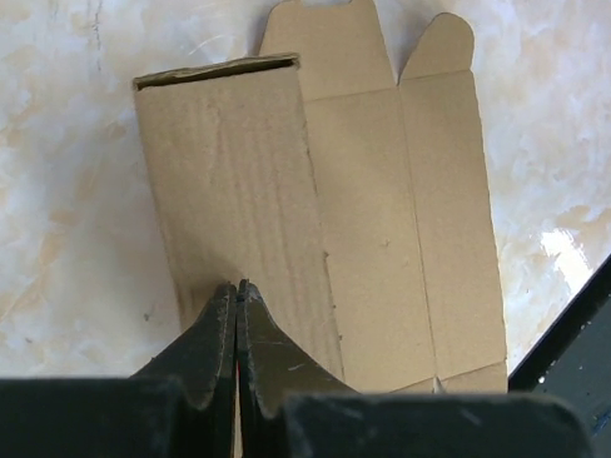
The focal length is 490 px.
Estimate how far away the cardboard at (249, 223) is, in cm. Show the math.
Real span ≈ 4.8 cm
Edge pixels: (163, 236), (318, 213)
Span in pixels = √((318 − 163)² + (236 − 213)²) = 157 px
Distance = focal length × real span ÷ span in pixels = 490 × 4.8 ÷ 157 = 15.0 cm
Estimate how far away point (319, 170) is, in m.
0.257
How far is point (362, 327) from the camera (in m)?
0.274
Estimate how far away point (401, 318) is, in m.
0.281
